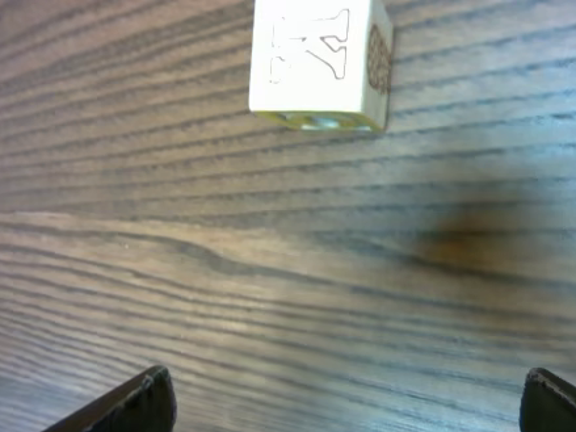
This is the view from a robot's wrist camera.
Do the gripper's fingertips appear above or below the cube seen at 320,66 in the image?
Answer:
Below
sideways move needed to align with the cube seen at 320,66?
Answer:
Left by 0.2 inches
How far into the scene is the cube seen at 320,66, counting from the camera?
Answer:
About 4.0 inches
